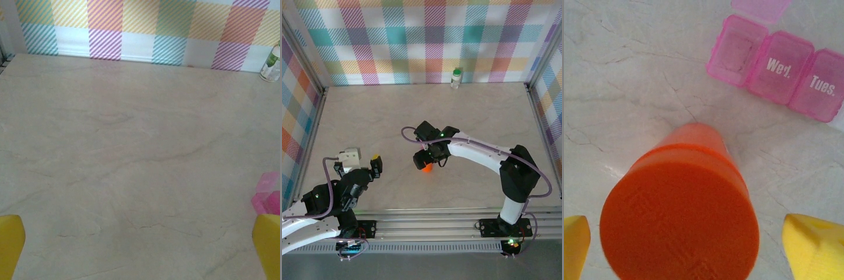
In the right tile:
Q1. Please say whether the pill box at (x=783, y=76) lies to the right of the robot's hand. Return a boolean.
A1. True

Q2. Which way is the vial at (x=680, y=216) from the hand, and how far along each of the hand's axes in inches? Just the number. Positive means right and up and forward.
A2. -0.1, 0.8, -0.6

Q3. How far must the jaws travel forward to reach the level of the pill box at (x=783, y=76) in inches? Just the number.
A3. 2.9

